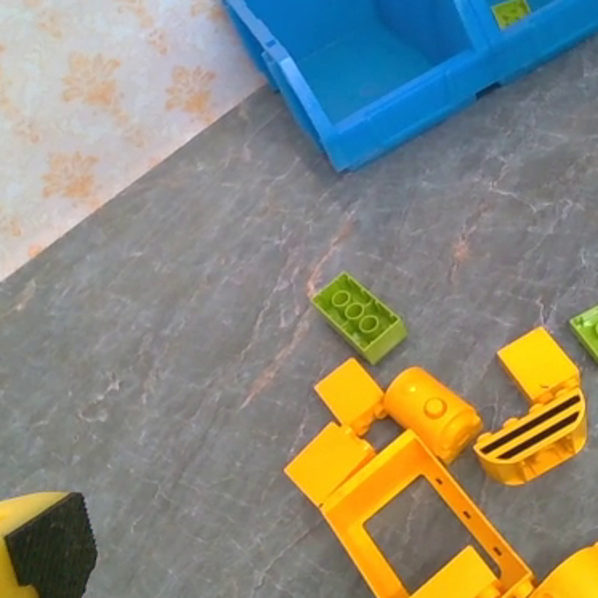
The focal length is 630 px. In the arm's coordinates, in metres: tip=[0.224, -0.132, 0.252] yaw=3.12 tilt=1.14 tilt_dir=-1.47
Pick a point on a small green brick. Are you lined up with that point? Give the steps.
Small green brick: pixel (351, 308)
Going straight down, the gripper lands: below the image
Gap right in the image ≈ -0.092 m
Gap up in the image ≈ 0.223 m
Image right, in the arm's axes = (cos(yaw), sin(yaw)) = (cos(3.12), sin(3.12)) = (-1.000, 0.022)
Image up, in the arm's axes = (-sin(yaw), cos(yaw)) = (-0.022, -1.000)
Move = gap right * image right + gap up * image up = -0.092 * (-1.000, 0.022) + 0.223 * (-0.022, -1.000) = (0.087, -0.225) m
New position = tip + move = (0.224, -0.132) + (0.087, -0.225) = (0.311, -0.357) m
Distance to move = sqrt(0.087^2 + (-0.225)^2) = 0.241 m
Lined up (within 0.02 m)? 0.241 >= 0.02, so no
